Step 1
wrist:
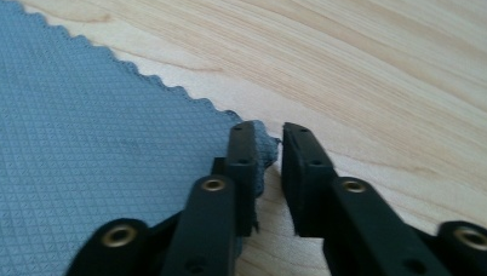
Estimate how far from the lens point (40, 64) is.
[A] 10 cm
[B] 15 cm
[A]
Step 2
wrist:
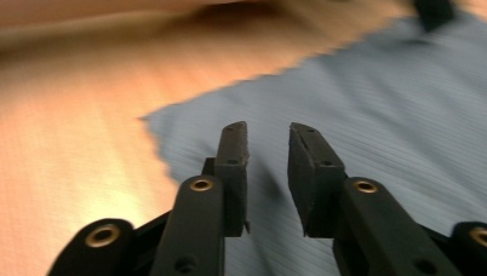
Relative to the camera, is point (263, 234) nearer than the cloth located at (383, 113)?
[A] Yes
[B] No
[A]
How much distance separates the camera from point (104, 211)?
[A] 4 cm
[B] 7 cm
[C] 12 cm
[C]
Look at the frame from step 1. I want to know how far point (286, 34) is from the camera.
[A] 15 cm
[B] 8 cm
[A]
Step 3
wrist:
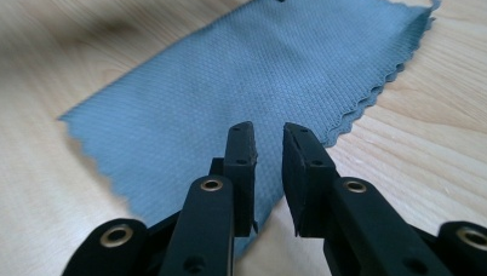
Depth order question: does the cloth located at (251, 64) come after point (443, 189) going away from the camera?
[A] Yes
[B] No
[A]
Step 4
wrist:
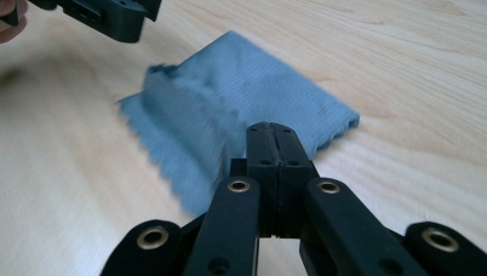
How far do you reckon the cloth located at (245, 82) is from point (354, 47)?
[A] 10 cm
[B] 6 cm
[A]
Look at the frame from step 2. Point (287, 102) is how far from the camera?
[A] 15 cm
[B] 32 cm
[A]
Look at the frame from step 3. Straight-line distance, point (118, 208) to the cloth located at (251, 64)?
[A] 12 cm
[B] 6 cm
[A]
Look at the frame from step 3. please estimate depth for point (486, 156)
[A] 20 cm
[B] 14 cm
[B]
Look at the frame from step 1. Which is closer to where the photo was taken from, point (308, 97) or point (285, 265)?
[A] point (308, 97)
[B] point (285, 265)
[B]
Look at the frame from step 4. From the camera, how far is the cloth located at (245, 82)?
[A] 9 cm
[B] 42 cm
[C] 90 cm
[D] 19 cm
[D]
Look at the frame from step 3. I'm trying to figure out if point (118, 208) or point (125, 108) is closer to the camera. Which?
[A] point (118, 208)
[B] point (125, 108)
[A]
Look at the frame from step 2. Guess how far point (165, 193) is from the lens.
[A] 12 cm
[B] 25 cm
[A]
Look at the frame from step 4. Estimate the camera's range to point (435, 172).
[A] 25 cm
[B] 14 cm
[B]
